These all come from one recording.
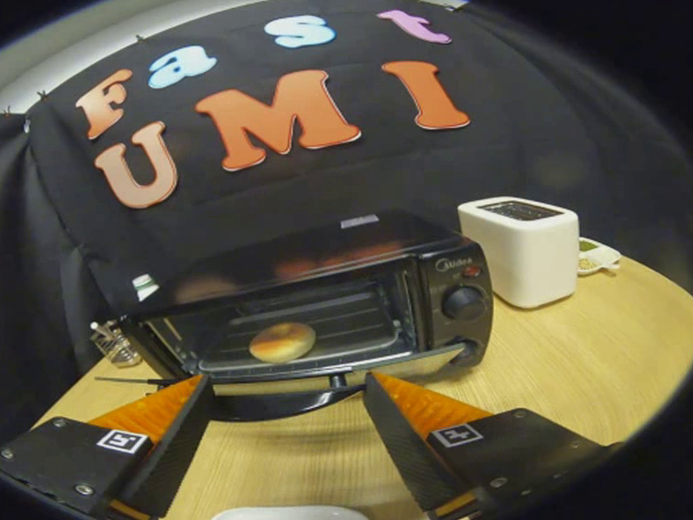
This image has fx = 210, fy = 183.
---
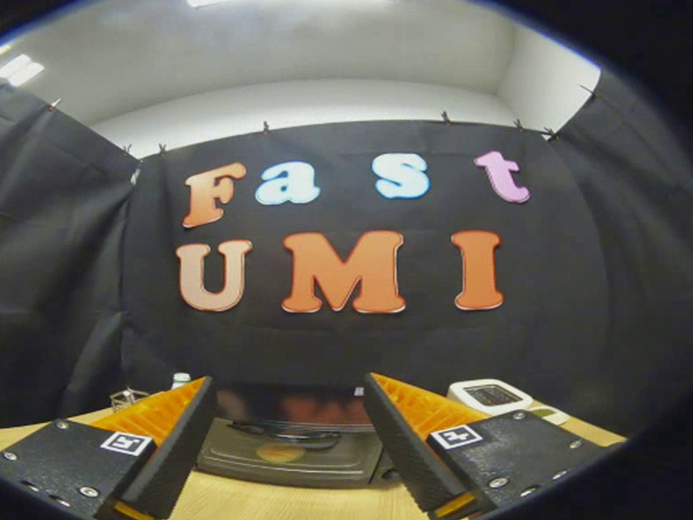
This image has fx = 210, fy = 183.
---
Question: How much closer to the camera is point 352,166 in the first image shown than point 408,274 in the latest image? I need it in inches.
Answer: 5.0 inches.

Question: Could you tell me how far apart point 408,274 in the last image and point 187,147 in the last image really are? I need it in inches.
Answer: 40.3 inches.

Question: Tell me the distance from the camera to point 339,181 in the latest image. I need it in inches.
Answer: 30.3 inches.

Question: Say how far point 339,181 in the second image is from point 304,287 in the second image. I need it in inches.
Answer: 16.2 inches.

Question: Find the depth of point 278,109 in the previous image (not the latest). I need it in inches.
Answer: 19.3 inches.

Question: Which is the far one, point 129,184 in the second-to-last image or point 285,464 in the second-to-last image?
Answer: Point 129,184 in the second-to-last image.

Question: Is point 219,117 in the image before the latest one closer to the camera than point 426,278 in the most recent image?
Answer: Yes.

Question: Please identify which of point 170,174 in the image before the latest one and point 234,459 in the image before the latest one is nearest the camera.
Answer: Point 234,459 in the image before the latest one.

